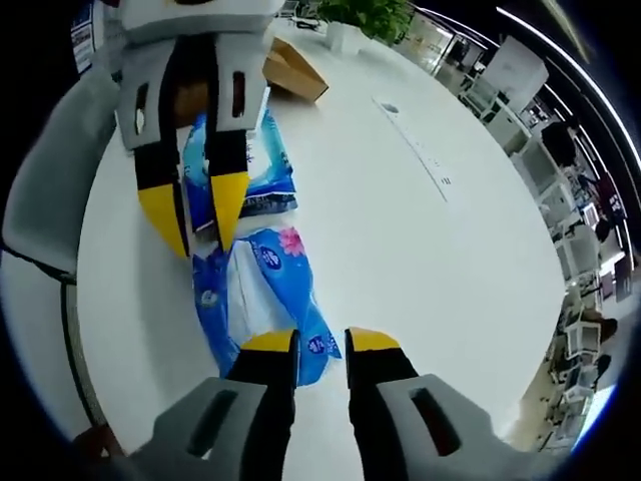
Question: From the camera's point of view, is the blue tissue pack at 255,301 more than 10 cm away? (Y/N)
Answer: Y

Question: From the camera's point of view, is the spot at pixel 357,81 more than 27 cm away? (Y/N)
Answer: Y

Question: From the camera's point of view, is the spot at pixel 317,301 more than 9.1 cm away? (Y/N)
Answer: Y

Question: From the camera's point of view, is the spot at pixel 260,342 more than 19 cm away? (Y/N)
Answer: N

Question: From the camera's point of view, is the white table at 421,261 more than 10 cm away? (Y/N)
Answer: Y

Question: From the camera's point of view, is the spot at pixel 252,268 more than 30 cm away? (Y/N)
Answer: N

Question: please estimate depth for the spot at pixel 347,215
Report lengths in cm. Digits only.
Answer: 24.3

